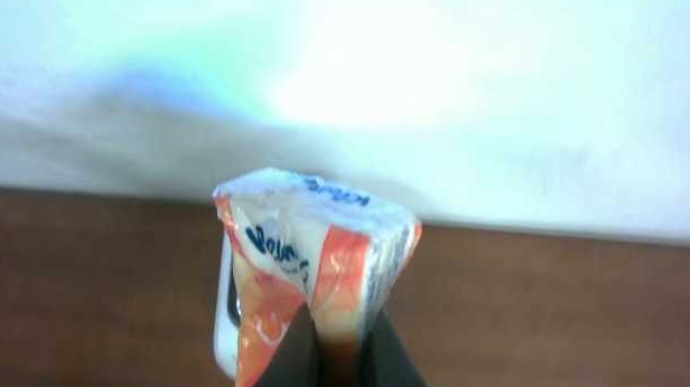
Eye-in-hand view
Could you work out the distance between the spot at pixel (421, 336) and the spot at pixel (411, 25) (centimeters)?
21.8
Can you tell me which is farther away, the spot at pixel (171, 109) or the spot at pixel (411, 25)?
spot at pixel (171, 109)
How far do you reckon the spot at pixel (171, 109) is from the spot at pixel (279, 376) (centimeters)?
23.3
Depth of the spot at pixel (466, 83) from the viewer (centimeters)?
20.6
the depth at the spot at pixel (421, 336) (centimeters)?
27.9
Say the depth of the spot at pixel (602, 52). In centimeters, please.
18.2
